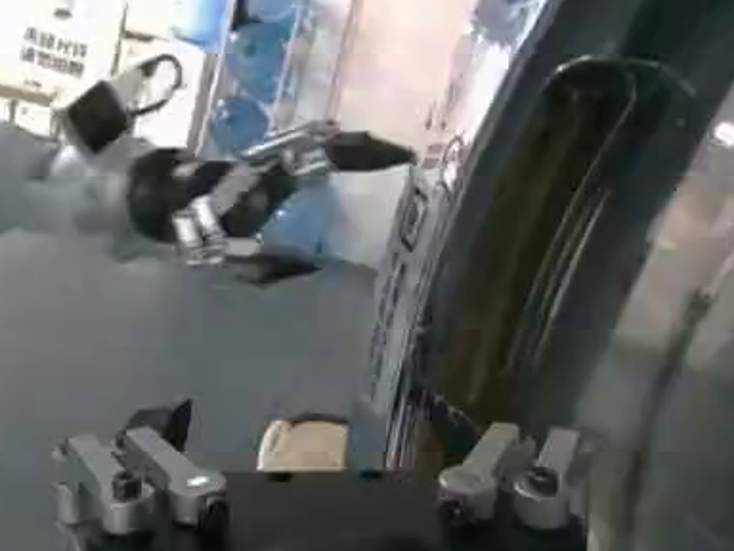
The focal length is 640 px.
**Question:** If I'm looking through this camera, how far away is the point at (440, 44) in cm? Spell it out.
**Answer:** three hundred seven centimetres

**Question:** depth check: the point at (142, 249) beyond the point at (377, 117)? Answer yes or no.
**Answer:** no

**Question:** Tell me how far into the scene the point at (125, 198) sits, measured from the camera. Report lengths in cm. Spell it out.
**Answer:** forty-one centimetres

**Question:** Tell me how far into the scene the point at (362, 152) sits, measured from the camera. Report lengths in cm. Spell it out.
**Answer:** forty centimetres

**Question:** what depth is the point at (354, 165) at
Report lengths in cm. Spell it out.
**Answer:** forty centimetres

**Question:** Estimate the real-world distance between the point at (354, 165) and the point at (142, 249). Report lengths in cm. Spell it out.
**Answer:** sixteen centimetres

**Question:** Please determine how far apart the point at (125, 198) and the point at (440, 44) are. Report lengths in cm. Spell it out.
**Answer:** two hundred ninety centimetres

